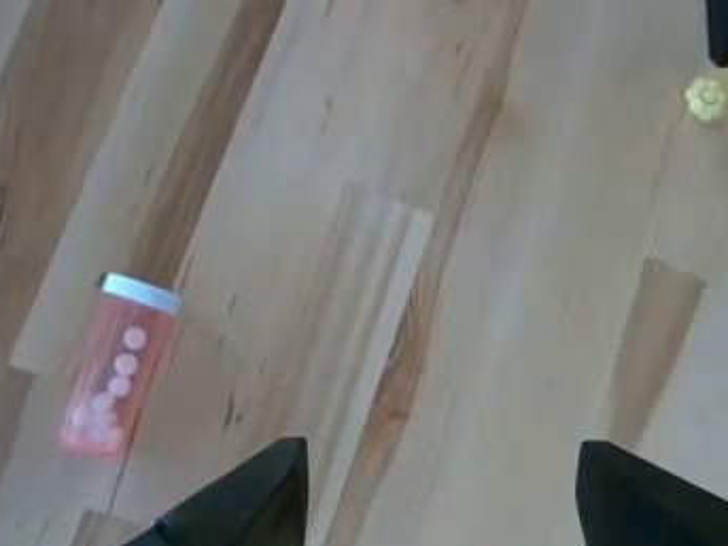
**Question:** If the gripper needs to retreat from the pink vial, does it go right or left from the camera's viewpoint?
**Answer:** Right.

**Question:** After the wrist spins the camera 180 degrees about its viewing axis, where does the pink vial appear, left or right?
**Answer:** Right.

